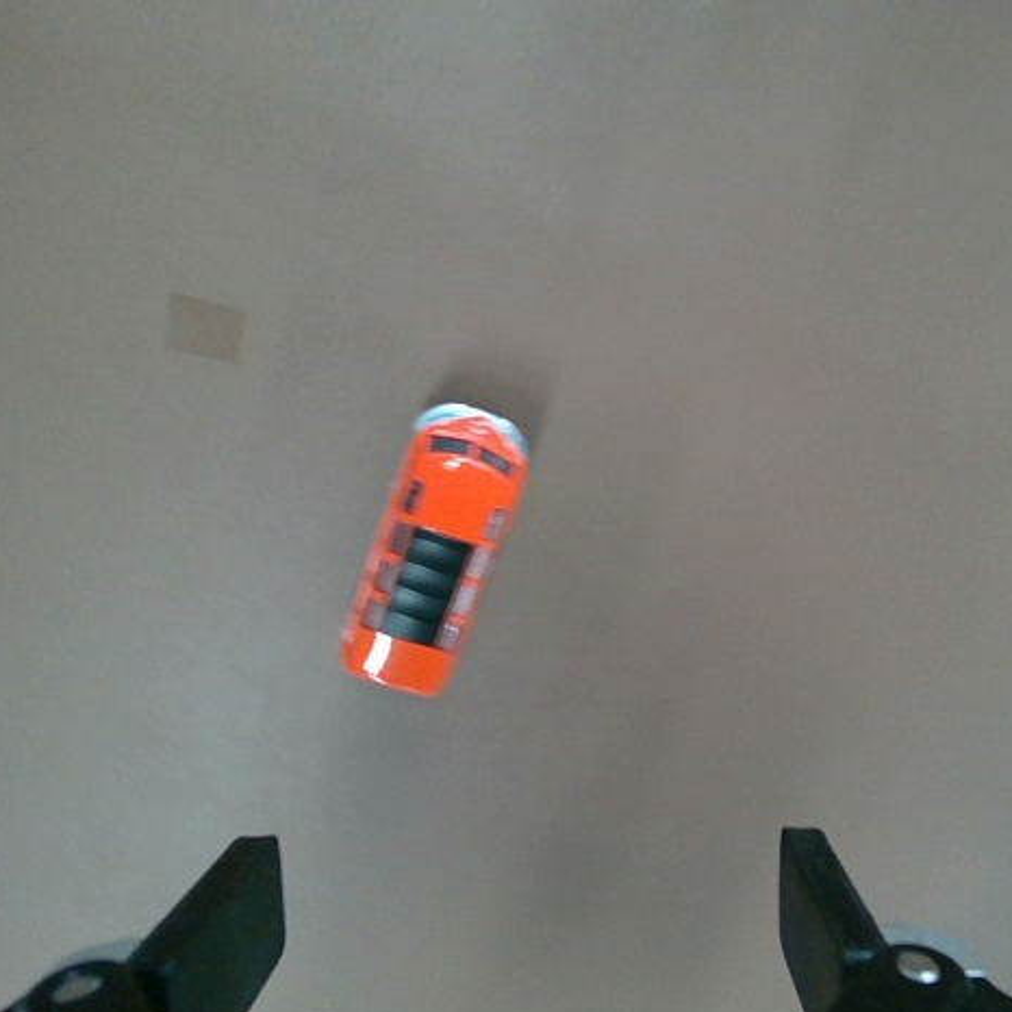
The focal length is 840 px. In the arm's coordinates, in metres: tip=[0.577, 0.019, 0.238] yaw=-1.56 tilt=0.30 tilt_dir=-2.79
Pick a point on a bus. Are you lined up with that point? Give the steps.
Bus: at (428, 576)
Where the gripper would land: (511, 512)
Error right in the picture ≈ -0.034 m
Error up in the picture ≈ -0.023 m
Picture right, in the arm's axes = (cos(yaw), sin(yaw)) = (cos(-1.56), sin(-1.56)) = (0.011, -1.000)
Picture up, in the arm's axes = (-sin(yaw), cos(yaw)) = (1.000, 0.011)
Move = error right × picture right + error up × picture up = -0.034 × (0.011, -1.000) + (-0.023) × (1.000, 0.011) = (-0.023, 0.034) m
New position = tip + move = (0.577, 0.019) + (-0.023, 0.034) = (0.554, 0.053) m
Distance to move = √((-0.023)² + 0.034²) = 0.041 m
Lined up (within 0.02 m)? 0.041 ≥ 0.02, so no
